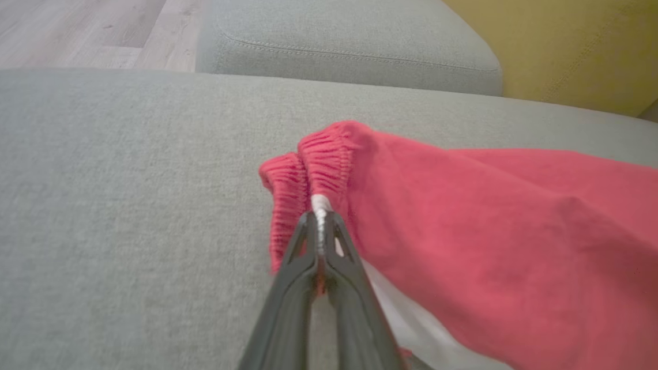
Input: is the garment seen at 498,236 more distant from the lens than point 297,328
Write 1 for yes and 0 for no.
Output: 1
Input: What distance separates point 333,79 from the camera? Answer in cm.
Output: 44.6 cm
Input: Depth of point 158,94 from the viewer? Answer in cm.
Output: 23.5 cm
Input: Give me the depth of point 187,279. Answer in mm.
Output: 134 mm
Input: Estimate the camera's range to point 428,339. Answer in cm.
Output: 10.8 cm
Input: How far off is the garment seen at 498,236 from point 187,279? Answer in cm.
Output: 14.2 cm
